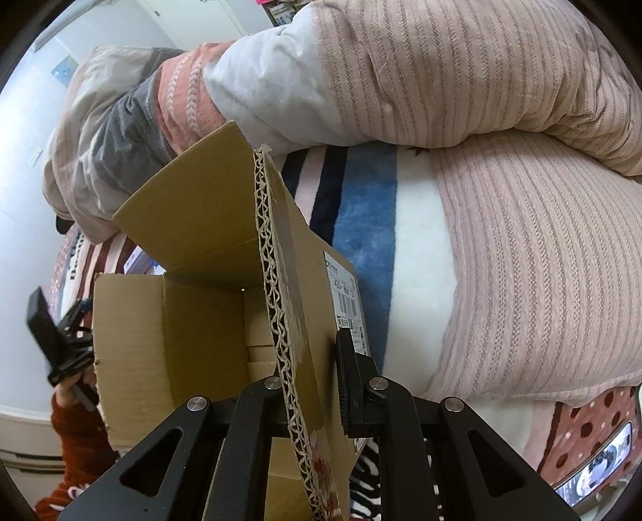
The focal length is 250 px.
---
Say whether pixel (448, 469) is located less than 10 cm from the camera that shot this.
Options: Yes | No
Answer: Yes
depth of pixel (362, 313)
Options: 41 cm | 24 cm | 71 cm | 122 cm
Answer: 24 cm
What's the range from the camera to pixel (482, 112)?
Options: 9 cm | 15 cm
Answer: 15 cm
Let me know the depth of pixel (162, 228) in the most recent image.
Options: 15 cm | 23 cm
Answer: 15 cm
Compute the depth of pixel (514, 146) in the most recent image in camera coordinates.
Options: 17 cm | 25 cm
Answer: 17 cm
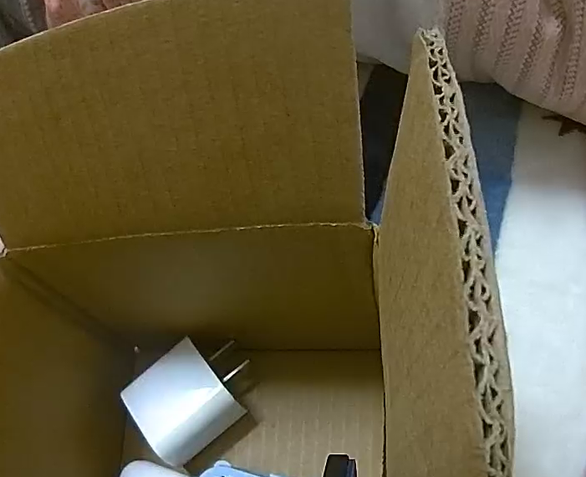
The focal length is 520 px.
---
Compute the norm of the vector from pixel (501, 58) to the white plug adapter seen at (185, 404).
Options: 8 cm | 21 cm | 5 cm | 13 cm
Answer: 21 cm
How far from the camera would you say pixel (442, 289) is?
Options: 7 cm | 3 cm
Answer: 7 cm
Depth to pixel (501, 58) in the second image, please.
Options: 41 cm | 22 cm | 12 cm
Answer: 22 cm
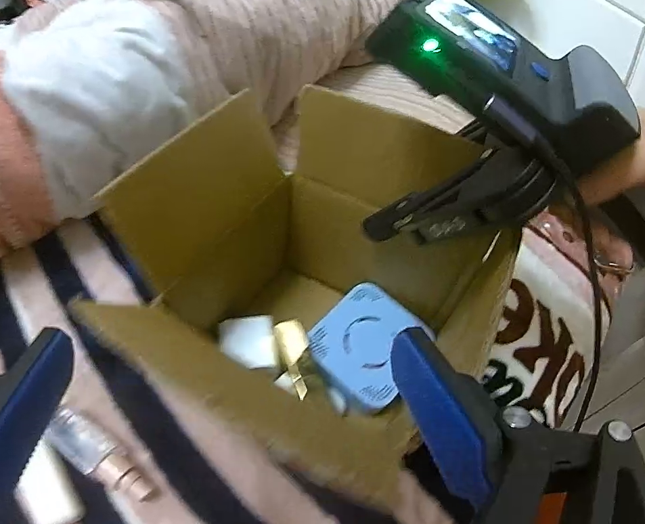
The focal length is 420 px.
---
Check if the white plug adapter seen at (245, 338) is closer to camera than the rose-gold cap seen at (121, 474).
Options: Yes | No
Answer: No
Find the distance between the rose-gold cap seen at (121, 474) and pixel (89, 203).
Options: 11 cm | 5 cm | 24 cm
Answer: 24 cm
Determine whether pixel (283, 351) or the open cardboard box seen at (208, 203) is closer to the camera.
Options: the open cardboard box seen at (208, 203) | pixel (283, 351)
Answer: the open cardboard box seen at (208, 203)
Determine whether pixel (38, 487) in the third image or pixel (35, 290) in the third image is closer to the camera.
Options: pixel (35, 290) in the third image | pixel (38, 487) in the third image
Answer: pixel (38, 487) in the third image
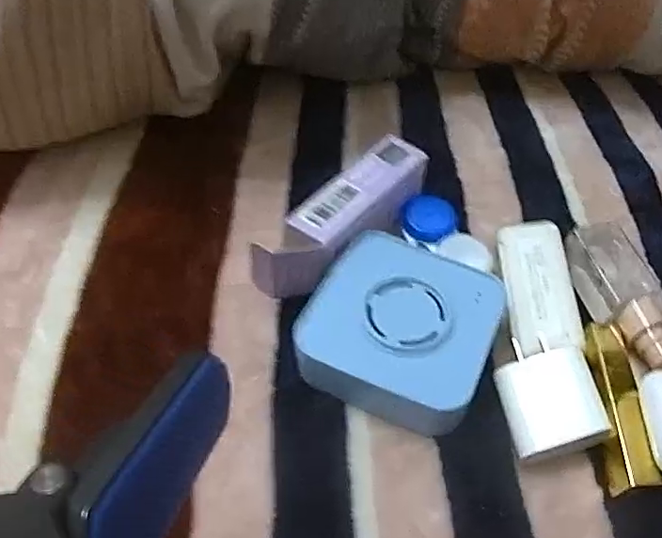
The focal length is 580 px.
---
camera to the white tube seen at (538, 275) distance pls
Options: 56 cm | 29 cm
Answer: 29 cm
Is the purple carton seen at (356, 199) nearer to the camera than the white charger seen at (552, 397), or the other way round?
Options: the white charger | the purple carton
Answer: the white charger
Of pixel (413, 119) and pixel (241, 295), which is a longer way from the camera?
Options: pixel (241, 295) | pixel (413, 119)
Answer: pixel (413, 119)
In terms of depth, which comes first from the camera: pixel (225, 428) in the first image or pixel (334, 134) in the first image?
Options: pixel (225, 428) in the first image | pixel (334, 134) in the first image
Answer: pixel (225, 428) in the first image
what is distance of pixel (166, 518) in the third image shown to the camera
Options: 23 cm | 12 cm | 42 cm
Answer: 23 cm
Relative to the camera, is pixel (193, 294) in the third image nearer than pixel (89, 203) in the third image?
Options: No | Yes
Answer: Yes
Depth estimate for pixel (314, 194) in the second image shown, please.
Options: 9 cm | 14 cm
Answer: 14 cm
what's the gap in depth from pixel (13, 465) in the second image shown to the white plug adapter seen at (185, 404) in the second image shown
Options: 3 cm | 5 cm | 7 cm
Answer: 5 cm
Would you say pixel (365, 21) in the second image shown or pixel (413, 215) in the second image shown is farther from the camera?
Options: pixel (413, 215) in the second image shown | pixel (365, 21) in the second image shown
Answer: pixel (365, 21) in the second image shown
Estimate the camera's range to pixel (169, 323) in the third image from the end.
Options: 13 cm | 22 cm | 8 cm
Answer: 22 cm
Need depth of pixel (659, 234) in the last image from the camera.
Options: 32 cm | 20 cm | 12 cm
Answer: 32 cm
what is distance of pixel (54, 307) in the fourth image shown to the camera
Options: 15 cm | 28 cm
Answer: 28 cm
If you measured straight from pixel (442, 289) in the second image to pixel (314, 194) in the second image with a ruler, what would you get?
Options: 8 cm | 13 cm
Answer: 8 cm
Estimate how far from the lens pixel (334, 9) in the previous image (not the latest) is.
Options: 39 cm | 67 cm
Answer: 39 cm
